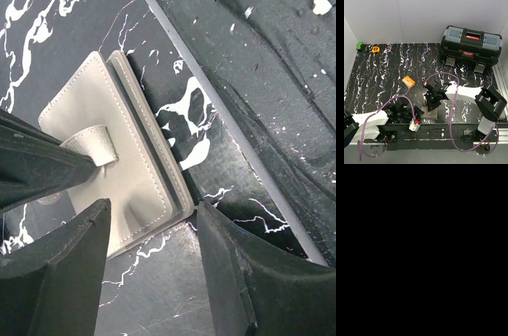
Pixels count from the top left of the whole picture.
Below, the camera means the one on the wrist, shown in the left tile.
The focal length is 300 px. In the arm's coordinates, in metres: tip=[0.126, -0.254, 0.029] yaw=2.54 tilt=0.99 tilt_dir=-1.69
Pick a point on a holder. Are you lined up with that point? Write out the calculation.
Holder: at (112, 168)
Spot straight below the gripper: (159, 205)
Gap right in the image ≈ -0.033 m
Gap up in the image ≈ 0.018 m
Image right, in the arm's axes = (cos(yaw), sin(yaw)) = (cos(2.54), sin(2.54)) = (-0.824, 0.566)
Image up, in the arm's axes = (-sin(yaw), cos(yaw)) = (-0.566, -0.824)
Move = gap right × image right + gap up × image up = -0.033 × (-0.824, 0.566) + 0.018 × (-0.566, -0.824) = (0.017, -0.034) m
Target = tip + move = (0.126, -0.254) + (0.017, -0.034) = (0.143, -0.288) m
Length of the move = √(0.017² + (-0.034)²) = 0.038 m
Lined up (within 0.02 m)? 0.038 ≥ 0.02, so no
